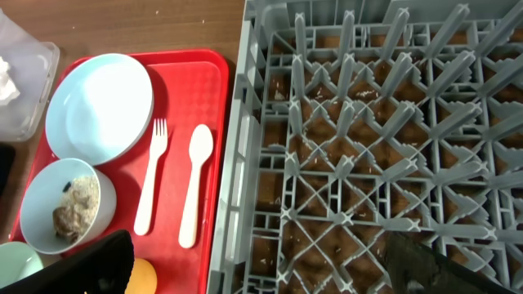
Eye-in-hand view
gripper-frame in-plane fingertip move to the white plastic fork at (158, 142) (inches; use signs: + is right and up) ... -5.6, -3.1
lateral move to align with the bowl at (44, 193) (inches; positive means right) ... -11.5
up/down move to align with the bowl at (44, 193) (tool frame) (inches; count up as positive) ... -5.3
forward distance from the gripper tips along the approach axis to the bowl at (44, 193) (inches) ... 8.8
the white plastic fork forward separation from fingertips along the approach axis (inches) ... 10.6
